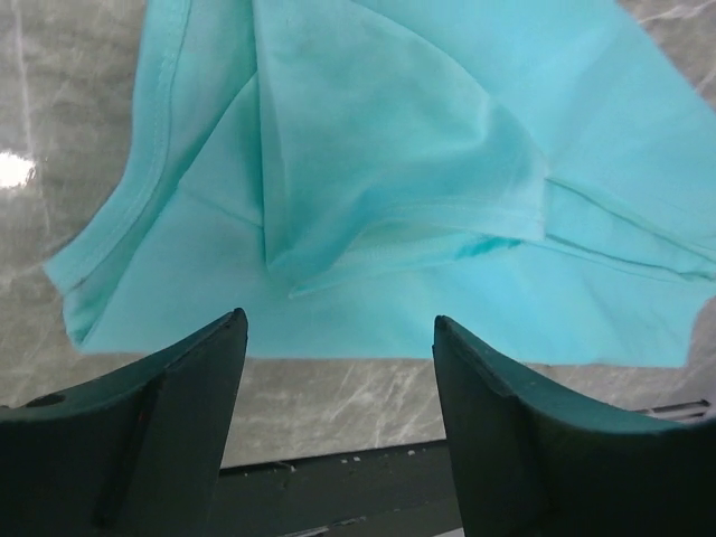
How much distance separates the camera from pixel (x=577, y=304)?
around 37.4 centimetres
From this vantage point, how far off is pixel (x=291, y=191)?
around 21.2 centimetres
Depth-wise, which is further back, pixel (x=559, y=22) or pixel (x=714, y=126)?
pixel (x=714, y=126)
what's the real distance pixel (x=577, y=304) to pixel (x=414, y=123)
around 24.0 centimetres
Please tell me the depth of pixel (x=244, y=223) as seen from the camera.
around 21.1 centimetres
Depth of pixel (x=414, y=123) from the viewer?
around 22.9 centimetres
